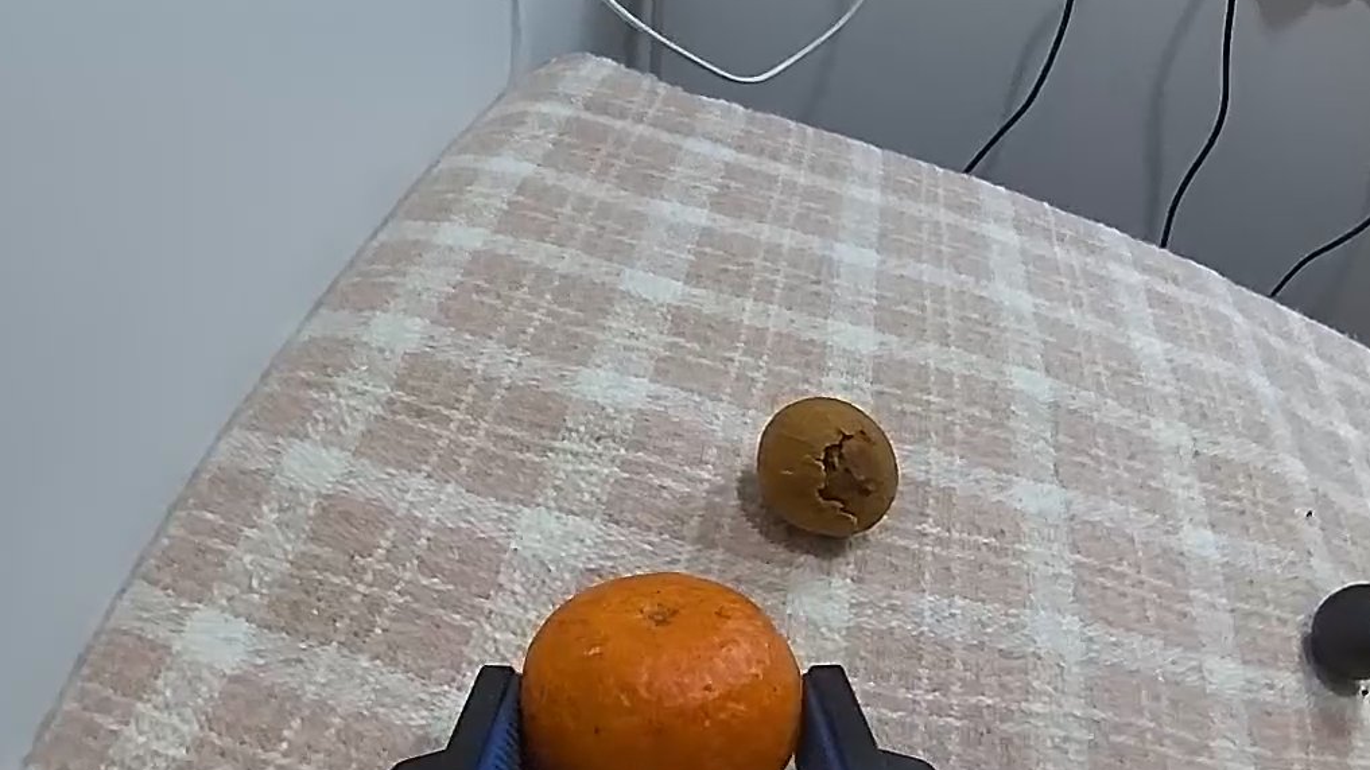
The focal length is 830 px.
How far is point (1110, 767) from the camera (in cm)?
13.2
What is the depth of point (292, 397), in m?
0.16
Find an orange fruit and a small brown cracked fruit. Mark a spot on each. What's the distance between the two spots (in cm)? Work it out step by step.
Orange fruit: at (660, 689), depth: about 10.1 cm
Small brown cracked fruit: at (825, 465), depth: about 14.7 cm
Difference across the image: about 4.1 cm
Depth difference = 14.7 - 10.1 = 4.6 cm
Straight-line distance = sqrt(difference across the image^2 + depth difference^2) = sqrt(4.1^2 + 4.6^2) = 6.2 cm
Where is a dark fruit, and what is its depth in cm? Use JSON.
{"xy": [1355, 623], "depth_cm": 14.5}
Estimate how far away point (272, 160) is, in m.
0.14
